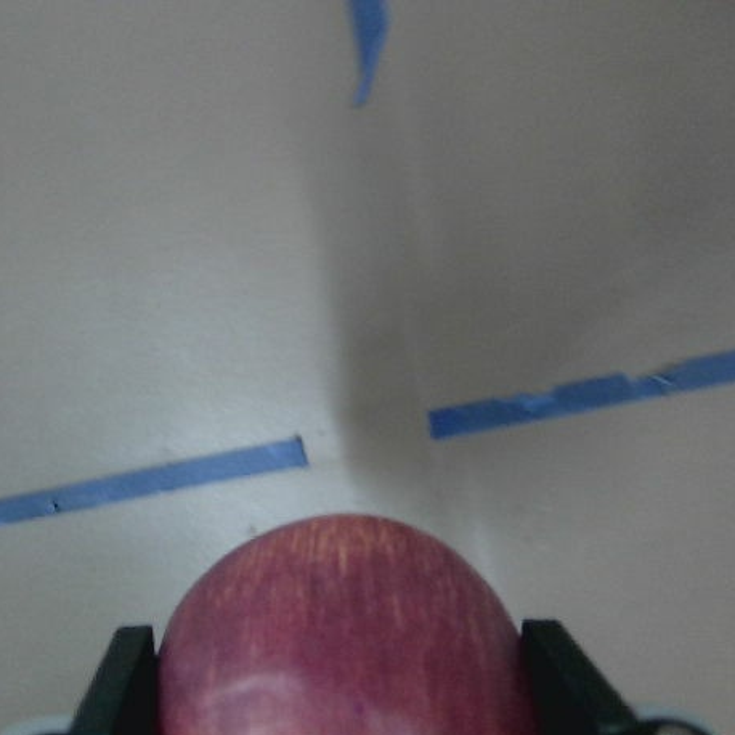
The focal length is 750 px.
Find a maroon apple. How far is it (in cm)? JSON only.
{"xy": [342, 642], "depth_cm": 13.1}
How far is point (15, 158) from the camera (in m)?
0.24
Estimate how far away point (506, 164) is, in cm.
21.4
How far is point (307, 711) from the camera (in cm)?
12.5
